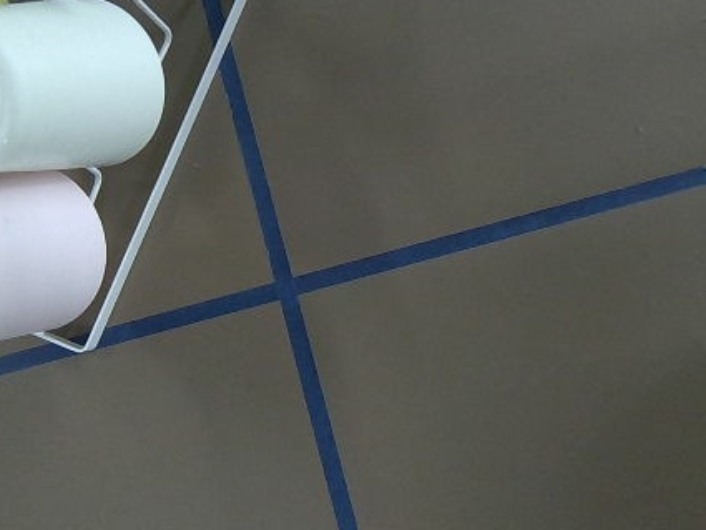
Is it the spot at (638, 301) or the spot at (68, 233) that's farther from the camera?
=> As for the spot at (638, 301) and the spot at (68, 233), the farther away is the spot at (638, 301).
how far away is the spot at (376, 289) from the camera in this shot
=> The z-distance from the camera to the spot at (376, 289) is 16.5 inches.
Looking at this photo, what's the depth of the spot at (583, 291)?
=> The depth of the spot at (583, 291) is 16.3 inches.
